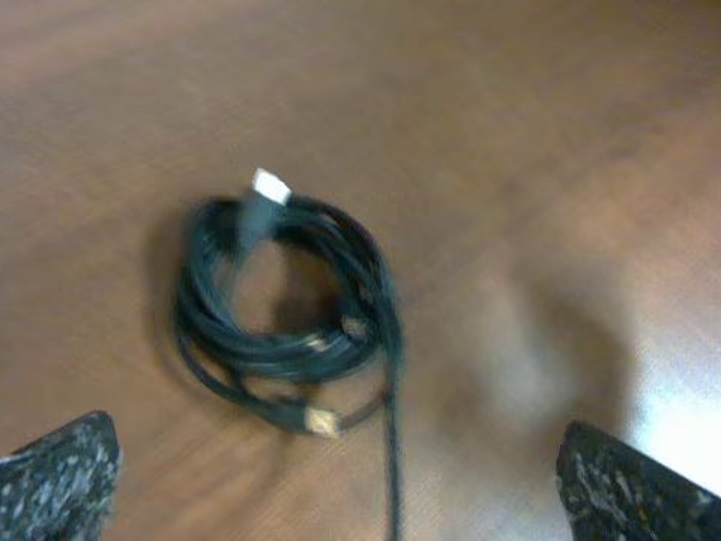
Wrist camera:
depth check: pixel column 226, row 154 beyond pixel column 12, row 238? yes
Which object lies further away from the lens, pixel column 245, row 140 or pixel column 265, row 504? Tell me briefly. Pixel column 245, row 140 lies farther out.
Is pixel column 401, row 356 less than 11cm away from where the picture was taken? no
